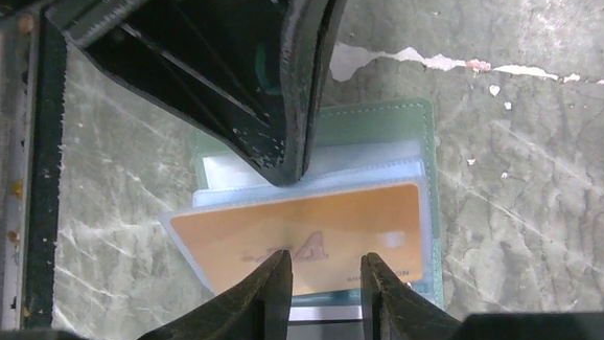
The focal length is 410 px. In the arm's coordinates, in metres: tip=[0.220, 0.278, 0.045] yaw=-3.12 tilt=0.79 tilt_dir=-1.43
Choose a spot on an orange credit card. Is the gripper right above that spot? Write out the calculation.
Orange credit card: at (327, 232)
Going straight down, the gripper lands at: (336, 249)
Offset right in the picture ~ -0.003 m
Offset up in the picture ~ 0.007 m
Picture right, in the arm's axes = (cos(yaw), sin(yaw)) = (cos(-3.12), sin(-3.12)) = (-1.000, -0.022)
Picture up, in the arm's axes = (-sin(yaw), cos(yaw)) = (0.022, -1.000)
Move = offset right * picture right + offset up * picture up = -0.003 * (-1.000, -0.022) + 0.007 * (0.022, -1.000) = (0.003, -0.007) m
Goal = tip + move = (0.220, 0.278) + (0.003, -0.007) = (0.223, 0.271) m
Distance to move = sqrt(0.003**2 + (-0.007)**2) = 0.008 m
Lined up (within 0.02 m)? 0.008 < 0.02, so yes
